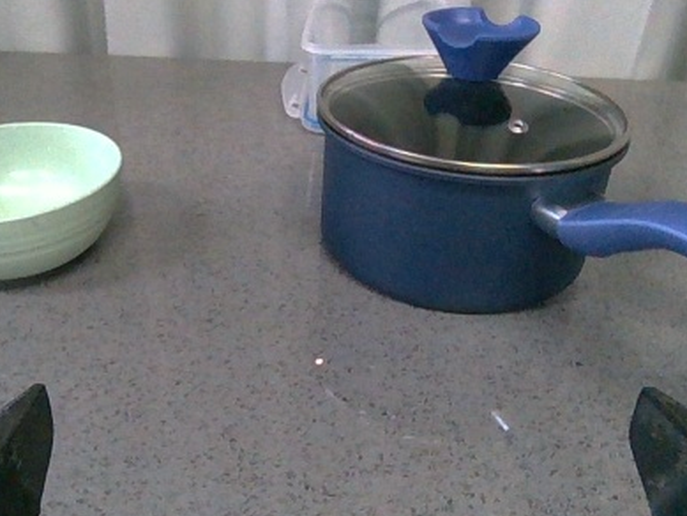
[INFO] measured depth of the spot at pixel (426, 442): 0.310 m.
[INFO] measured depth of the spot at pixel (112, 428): 0.301 m.
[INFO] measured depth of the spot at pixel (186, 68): 0.739 m.
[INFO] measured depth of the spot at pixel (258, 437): 0.304 m.
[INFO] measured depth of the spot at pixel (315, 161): 0.552 m.
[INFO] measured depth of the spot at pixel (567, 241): 0.341 m.
